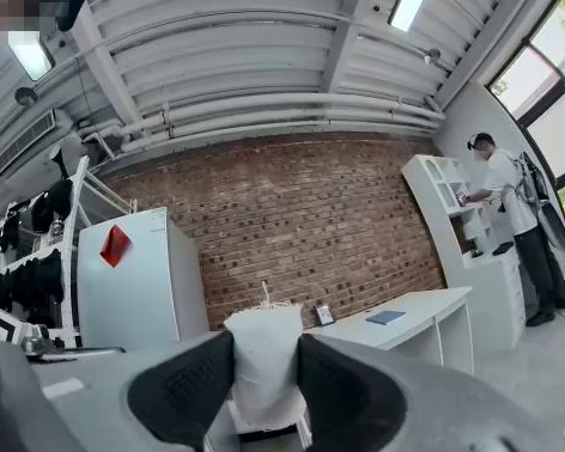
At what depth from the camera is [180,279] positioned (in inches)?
28.37

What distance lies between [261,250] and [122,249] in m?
0.893

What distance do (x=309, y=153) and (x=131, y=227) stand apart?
1.569 meters

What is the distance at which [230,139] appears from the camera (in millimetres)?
1675

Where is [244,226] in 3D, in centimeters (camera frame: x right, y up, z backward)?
(-29.0, -0.2, -137.4)

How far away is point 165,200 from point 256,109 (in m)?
1.180

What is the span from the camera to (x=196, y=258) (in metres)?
1.130

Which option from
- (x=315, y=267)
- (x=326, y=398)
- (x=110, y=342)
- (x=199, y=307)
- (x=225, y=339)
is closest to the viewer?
(x=326, y=398)

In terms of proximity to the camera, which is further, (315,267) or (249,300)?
(315,267)

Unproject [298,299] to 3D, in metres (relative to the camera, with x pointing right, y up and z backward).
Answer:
(0.121, -0.523, -1.223)

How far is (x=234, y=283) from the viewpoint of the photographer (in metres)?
1.210

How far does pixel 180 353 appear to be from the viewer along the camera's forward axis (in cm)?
5.2

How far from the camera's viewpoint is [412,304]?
96.9 centimetres

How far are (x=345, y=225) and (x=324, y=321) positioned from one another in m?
0.777

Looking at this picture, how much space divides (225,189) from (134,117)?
1.134 meters

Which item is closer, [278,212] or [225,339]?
[225,339]

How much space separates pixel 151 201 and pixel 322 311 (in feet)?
5.454

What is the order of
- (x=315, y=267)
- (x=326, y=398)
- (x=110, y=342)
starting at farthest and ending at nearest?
(x=315, y=267) → (x=110, y=342) → (x=326, y=398)

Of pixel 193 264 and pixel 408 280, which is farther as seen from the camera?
pixel 408 280

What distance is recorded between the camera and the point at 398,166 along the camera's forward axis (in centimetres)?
182.0

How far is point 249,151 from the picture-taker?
164.3cm

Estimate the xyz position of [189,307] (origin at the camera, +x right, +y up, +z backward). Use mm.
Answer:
(-451, -394, -756)

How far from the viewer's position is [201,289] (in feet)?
3.520
